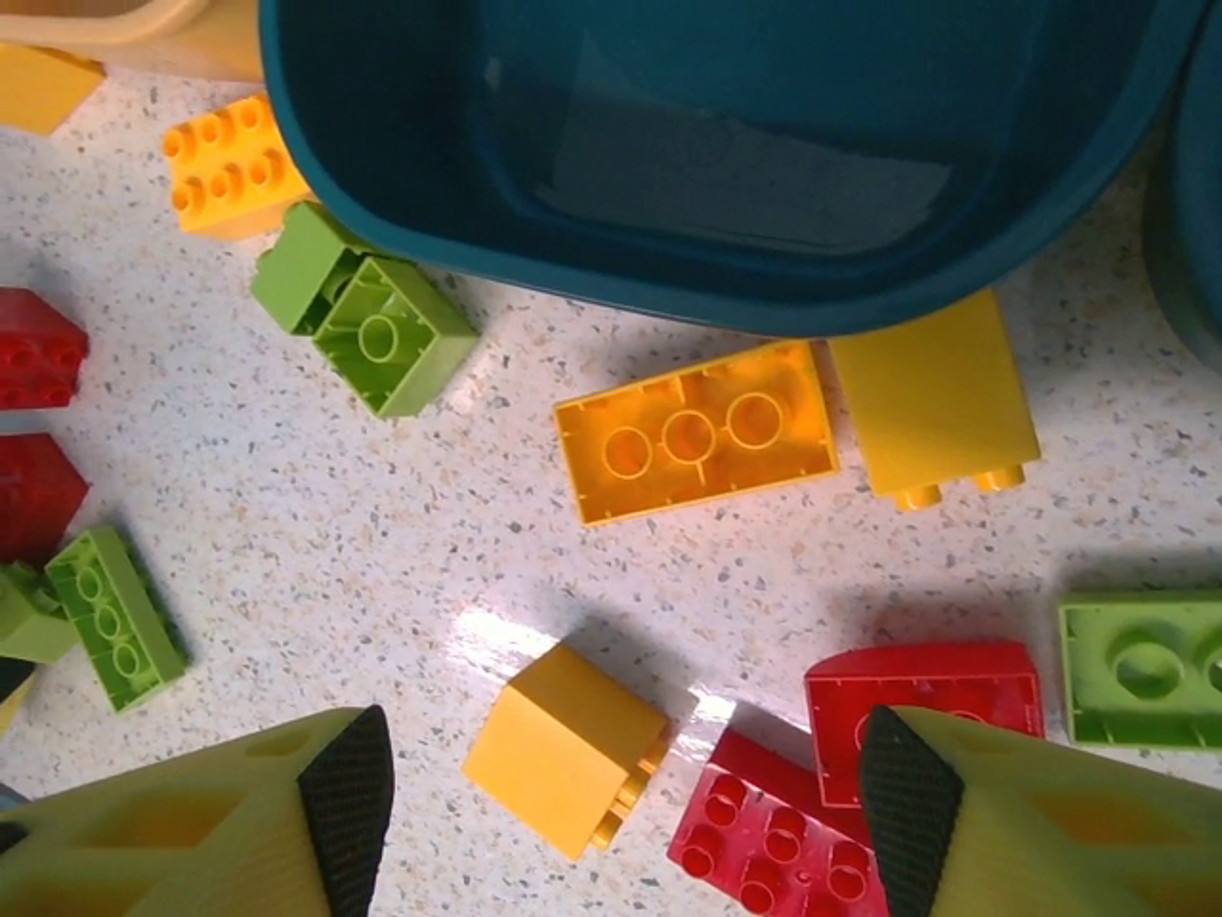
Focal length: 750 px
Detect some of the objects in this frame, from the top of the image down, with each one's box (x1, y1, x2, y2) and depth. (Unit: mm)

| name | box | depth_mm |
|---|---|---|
| blue plastic bin | [260, 0, 1209, 336] | 178 |
| yellow toy block | [0, 42, 105, 136] | 254 |
| yellow toy block | [162, 92, 311, 241] | 217 |
| green toy block | [252, 203, 376, 336] | 199 |
| green toy block | [315, 256, 477, 418] | 209 |
| red toy block | [0, 288, 88, 411] | 266 |
| yellow toy block | [829, 290, 1041, 510] | 145 |
| yellow toy block | [556, 340, 838, 523] | 171 |
| red toy block | [0, 434, 88, 565] | 276 |
| green toy block | [46, 527, 185, 711] | 282 |
| green toy block | [1060, 590, 1222, 751] | 156 |
| red toy block | [806, 640, 1044, 806] | 156 |
| yellow toy block | [464, 644, 670, 860] | 186 |
| red toy block | [668, 728, 888, 917] | 183 |

